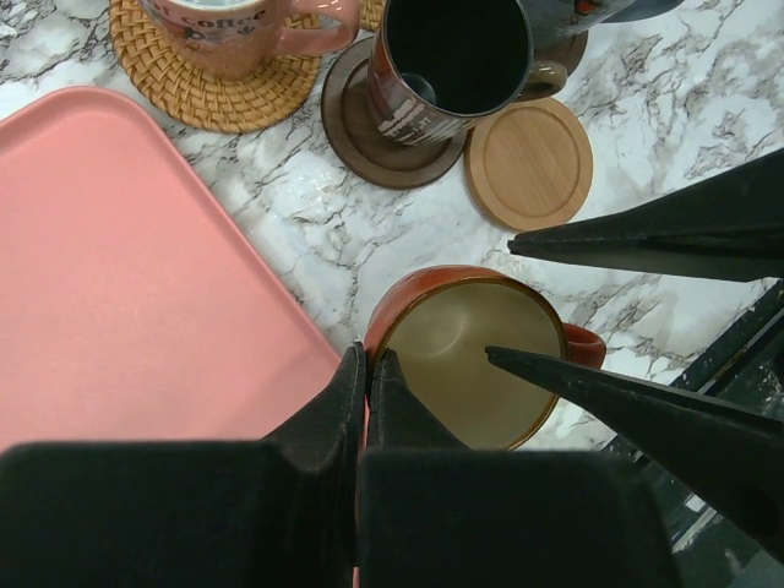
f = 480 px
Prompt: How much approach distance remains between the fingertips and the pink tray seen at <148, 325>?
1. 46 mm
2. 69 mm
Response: 2

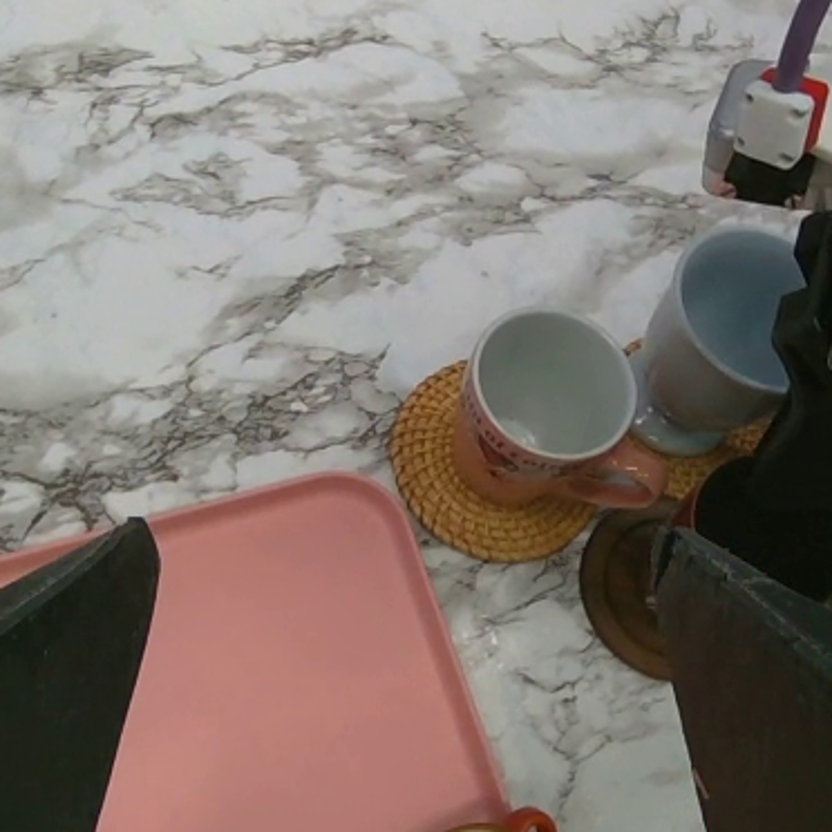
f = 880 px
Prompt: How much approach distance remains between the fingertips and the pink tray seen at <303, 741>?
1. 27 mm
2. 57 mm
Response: 2

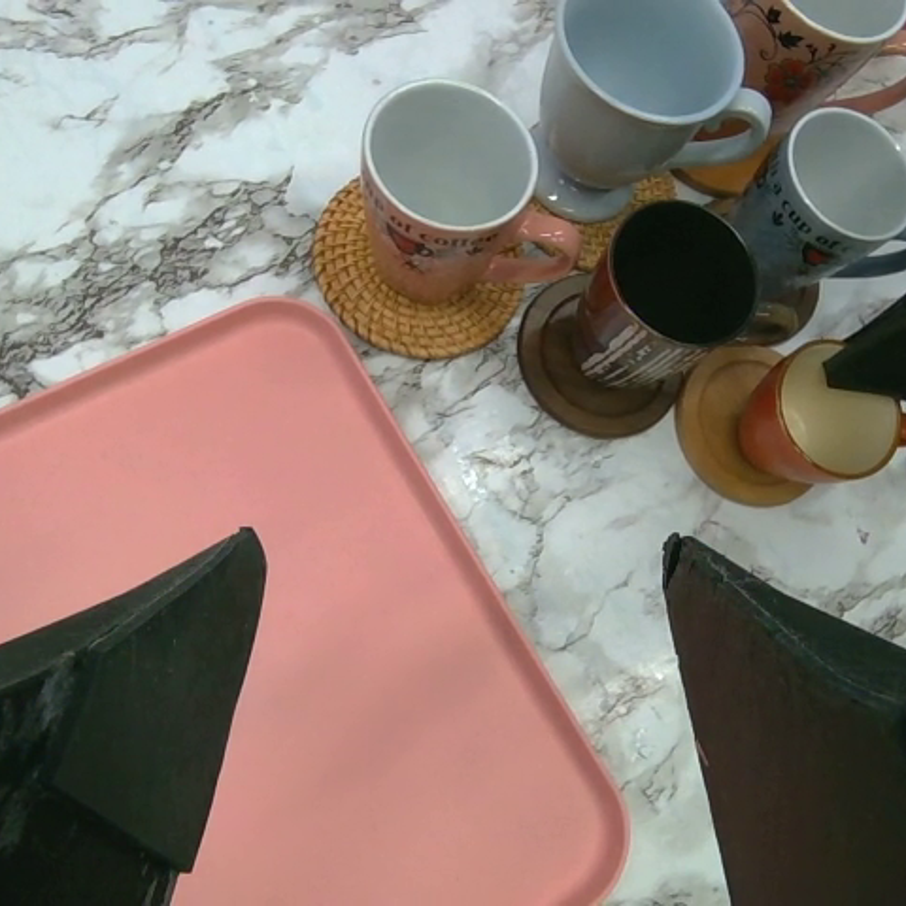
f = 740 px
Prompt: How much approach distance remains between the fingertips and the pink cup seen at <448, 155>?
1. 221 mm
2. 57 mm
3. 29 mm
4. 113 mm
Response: 1

